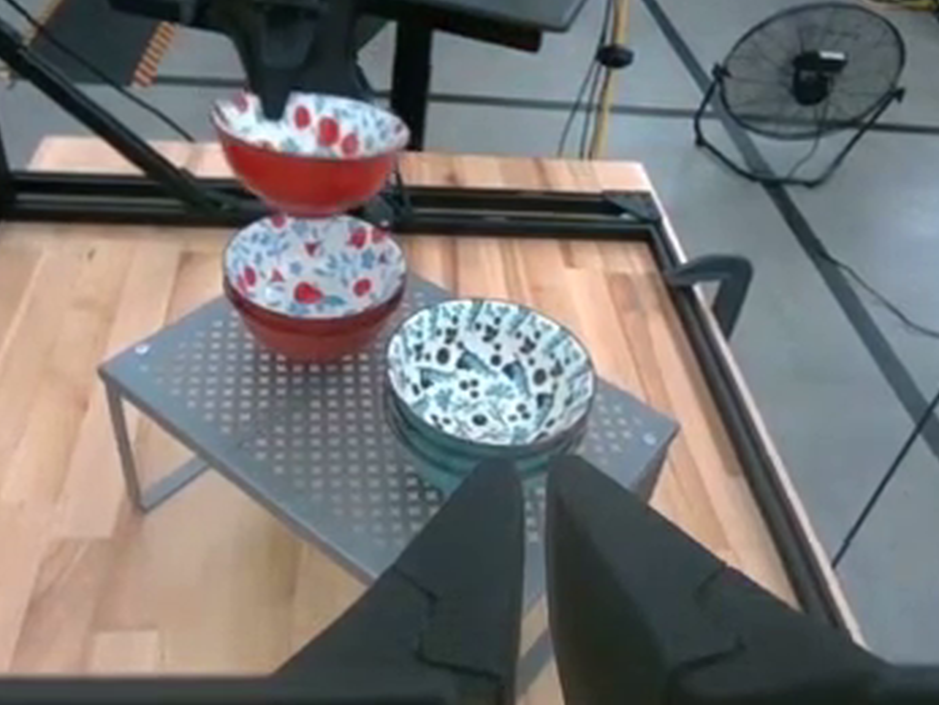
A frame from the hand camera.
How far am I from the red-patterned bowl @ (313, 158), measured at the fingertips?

43.6 centimeters

